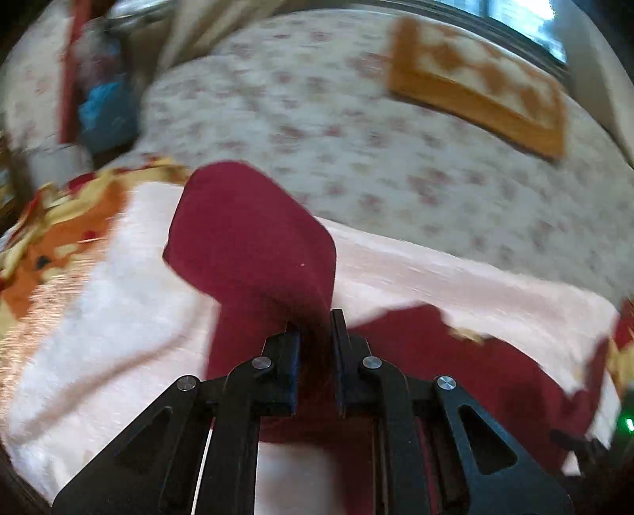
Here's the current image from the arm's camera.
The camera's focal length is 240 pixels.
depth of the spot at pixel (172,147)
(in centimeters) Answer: The depth is 43.2 cm.
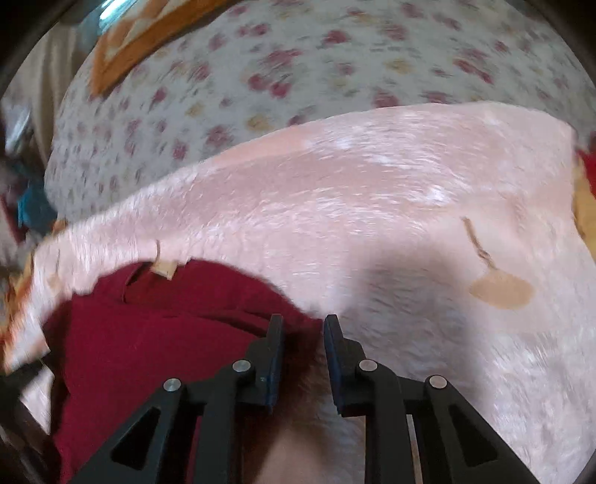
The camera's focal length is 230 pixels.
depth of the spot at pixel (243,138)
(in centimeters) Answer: The depth is 23.0 cm.
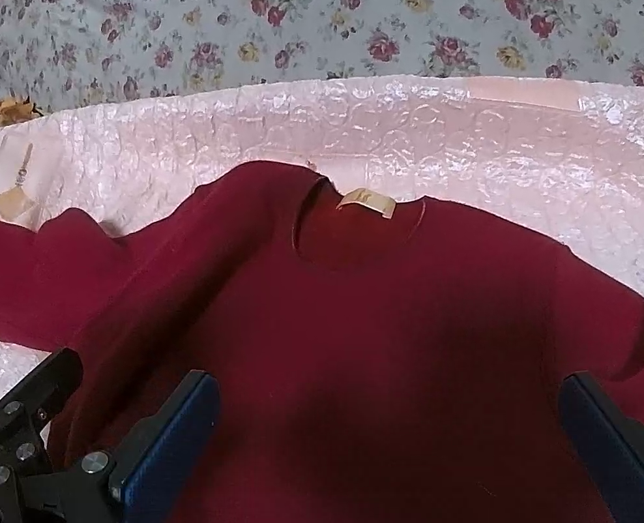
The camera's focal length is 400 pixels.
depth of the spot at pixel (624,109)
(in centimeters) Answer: The depth is 25.6 cm.
